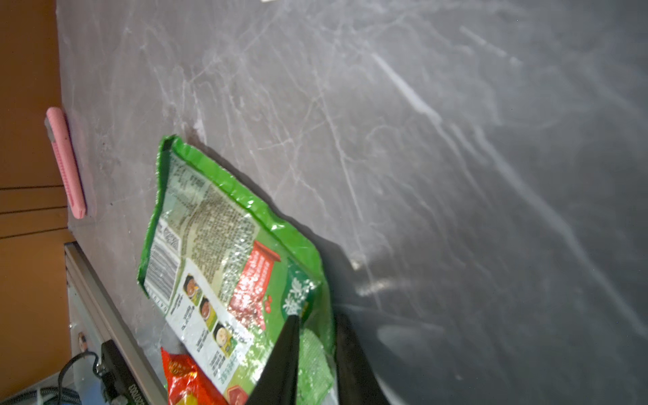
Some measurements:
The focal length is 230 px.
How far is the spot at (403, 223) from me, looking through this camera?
about 79 millimetres
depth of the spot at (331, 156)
about 92 millimetres
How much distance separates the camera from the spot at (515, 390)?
about 67 millimetres
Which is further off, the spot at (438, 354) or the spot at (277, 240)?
the spot at (277, 240)
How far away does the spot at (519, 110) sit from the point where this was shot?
about 60 millimetres
